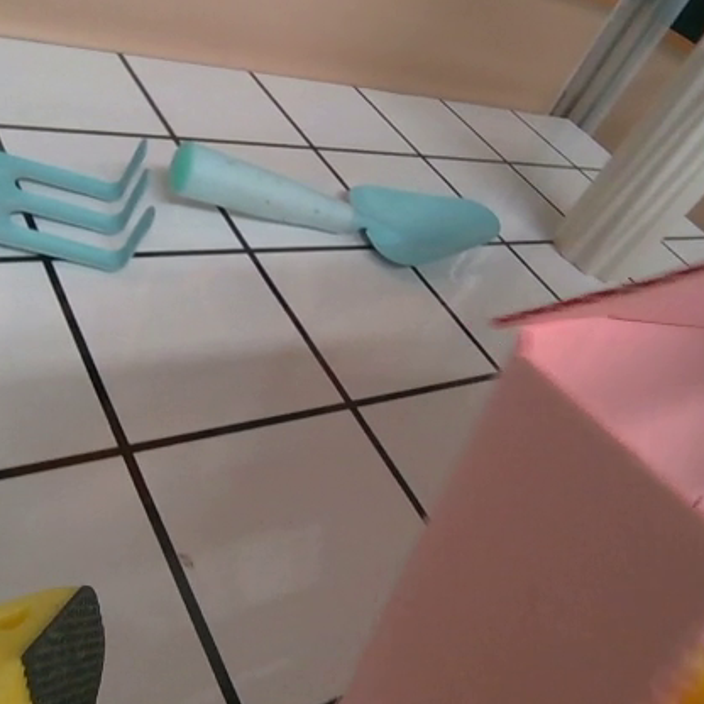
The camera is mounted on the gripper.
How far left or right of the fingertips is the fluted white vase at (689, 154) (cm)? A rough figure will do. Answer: 24 cm to the right or so.
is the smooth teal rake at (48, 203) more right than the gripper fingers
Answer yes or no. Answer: no
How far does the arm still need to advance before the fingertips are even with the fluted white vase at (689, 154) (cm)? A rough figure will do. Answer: Estimated 34 cm.
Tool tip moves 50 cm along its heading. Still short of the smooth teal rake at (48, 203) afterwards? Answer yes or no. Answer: no
